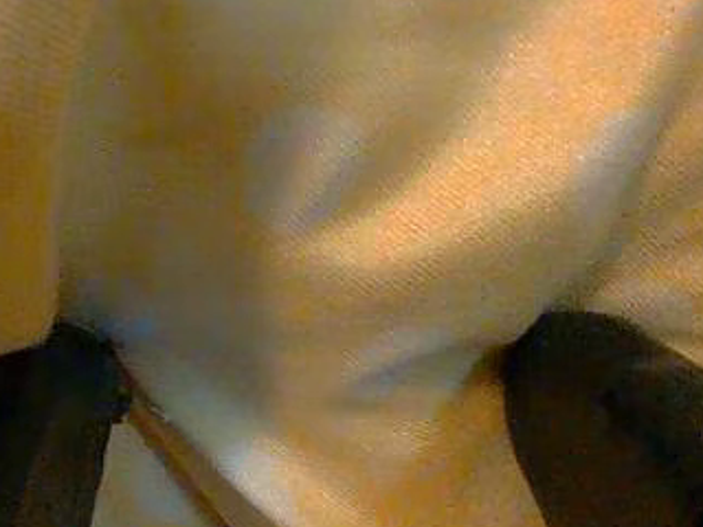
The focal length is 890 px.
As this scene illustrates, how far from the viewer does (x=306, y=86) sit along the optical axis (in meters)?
0.080

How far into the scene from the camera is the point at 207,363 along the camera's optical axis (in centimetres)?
9.5

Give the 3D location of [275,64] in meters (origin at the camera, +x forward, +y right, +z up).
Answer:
(0.078, -0.007, 0.017)

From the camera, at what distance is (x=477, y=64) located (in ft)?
0.273

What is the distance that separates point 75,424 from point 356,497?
0.035 m

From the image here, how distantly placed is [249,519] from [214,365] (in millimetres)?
20

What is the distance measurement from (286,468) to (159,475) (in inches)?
0.80

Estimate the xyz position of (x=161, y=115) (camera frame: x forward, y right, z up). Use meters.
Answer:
(0.077, -0.017, 0.013)

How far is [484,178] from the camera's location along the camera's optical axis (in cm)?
8.4

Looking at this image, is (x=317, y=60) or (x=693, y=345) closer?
(x=317, y=60)

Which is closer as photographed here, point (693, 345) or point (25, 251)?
point (25, 251)

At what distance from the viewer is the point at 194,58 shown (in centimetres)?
7.5

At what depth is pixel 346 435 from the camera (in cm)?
9.7

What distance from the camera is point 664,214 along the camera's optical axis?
9.4 cm

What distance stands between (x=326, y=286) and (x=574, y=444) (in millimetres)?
29

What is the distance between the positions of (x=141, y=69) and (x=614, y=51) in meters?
0.041

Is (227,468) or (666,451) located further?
(227,468)

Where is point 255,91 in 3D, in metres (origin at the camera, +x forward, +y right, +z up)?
(0.079, -0.009, 0.015)

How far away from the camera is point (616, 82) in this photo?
0.269 ft

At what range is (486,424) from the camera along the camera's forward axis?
0.102 meters

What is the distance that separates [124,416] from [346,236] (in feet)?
0.118
